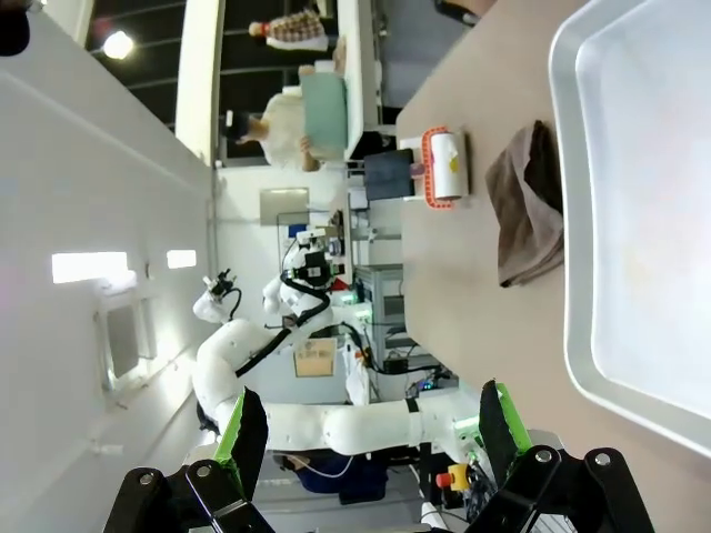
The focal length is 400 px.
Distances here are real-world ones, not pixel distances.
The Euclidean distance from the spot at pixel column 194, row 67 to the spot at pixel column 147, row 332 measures 3.68 metres.
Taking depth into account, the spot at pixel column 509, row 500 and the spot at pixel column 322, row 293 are 1.01 metres apart.
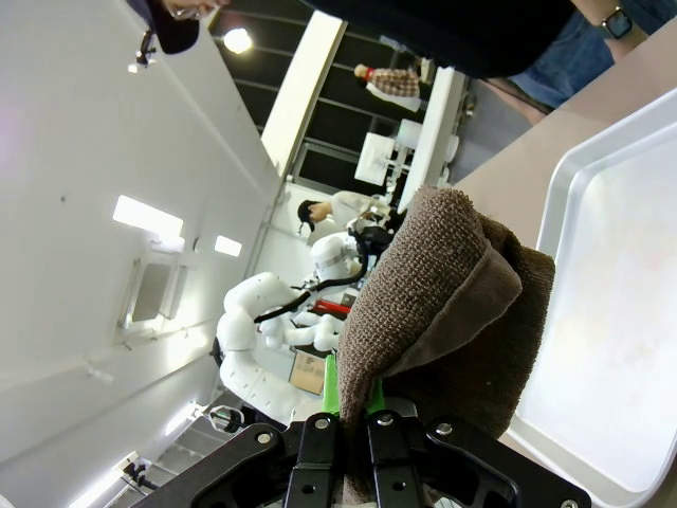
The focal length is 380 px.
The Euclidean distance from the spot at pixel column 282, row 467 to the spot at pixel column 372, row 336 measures 0.05 metres.
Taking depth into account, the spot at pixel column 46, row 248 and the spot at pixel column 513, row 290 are 2.27 metres apart.
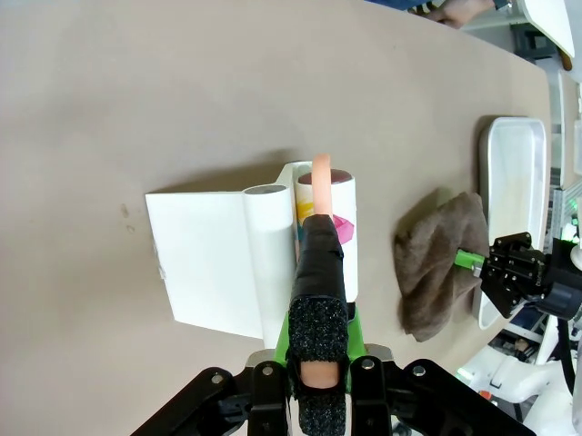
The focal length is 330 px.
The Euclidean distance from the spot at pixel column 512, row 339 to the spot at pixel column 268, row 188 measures 2.36 metres.
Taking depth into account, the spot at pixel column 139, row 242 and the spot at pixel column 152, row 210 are 0.03 metres apart.
